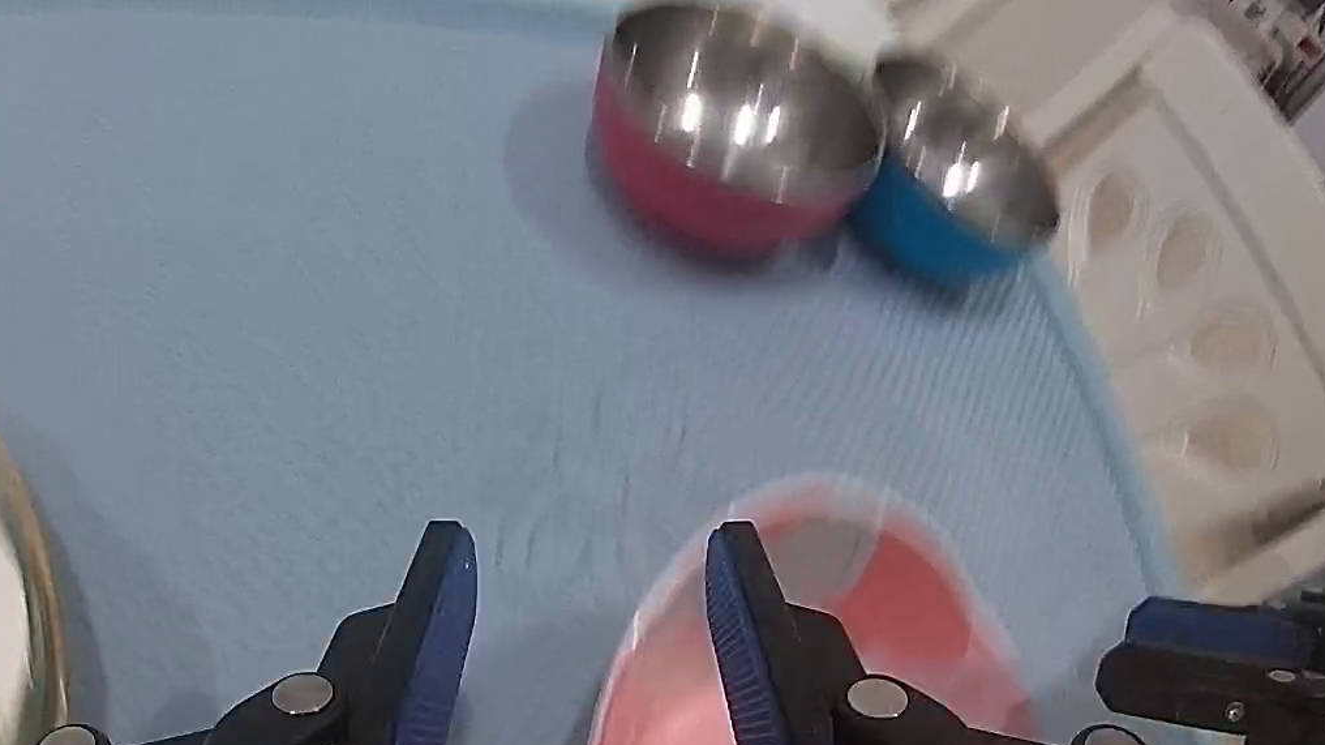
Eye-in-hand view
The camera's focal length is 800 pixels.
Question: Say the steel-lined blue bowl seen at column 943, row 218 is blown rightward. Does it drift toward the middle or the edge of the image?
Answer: The edge.

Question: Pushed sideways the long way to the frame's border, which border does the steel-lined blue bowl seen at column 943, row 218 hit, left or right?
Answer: Left.

